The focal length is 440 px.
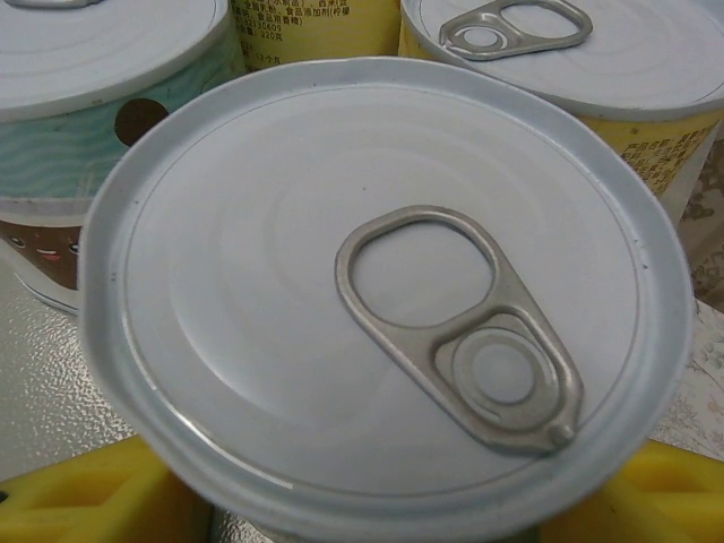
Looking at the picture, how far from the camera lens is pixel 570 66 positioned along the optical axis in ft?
0.272

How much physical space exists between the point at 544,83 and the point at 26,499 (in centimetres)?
10.5

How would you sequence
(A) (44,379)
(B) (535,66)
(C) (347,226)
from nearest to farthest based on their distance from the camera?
(C) (347,226) < (B) (535,66) < (A) (44,379)

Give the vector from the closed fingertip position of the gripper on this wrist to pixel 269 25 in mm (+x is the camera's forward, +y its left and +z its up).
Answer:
(20, 26, 99)

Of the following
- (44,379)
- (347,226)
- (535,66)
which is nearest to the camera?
(347,226)

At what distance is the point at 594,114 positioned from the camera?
7.7cm

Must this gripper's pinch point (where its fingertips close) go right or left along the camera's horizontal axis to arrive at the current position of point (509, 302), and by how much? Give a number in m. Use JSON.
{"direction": "right", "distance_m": 0.016}

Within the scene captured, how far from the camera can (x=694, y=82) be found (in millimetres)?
80

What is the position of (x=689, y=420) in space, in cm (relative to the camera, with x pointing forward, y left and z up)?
(46.2, -34.3, -15.8)

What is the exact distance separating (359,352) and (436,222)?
2.1cm

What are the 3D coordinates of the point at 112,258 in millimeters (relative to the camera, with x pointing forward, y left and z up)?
(56, 32, 2)

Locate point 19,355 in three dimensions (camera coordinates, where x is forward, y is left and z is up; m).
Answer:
(0.466, 0.369, -0.090)

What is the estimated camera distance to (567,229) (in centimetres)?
6.1

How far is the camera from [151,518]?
0.199 feet

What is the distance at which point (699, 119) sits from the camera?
7.9cm

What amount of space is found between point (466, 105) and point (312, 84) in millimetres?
26

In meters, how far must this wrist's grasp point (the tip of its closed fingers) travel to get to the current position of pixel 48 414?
0.476

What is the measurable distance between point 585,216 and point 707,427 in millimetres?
544

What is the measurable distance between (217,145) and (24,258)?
0.209 feet

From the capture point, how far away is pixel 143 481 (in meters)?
0.065

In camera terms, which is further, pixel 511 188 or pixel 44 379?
pixel 44 379

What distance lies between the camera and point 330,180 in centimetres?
6.4

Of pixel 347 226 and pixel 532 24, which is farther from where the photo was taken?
pixel 532 24

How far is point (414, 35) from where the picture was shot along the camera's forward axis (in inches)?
3.43

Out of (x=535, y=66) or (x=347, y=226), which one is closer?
(x=347, y=226)

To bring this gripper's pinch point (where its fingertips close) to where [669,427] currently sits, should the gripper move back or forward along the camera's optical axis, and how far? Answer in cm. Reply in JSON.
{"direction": "forward", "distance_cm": 36.4}

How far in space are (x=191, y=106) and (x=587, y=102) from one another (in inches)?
2.59
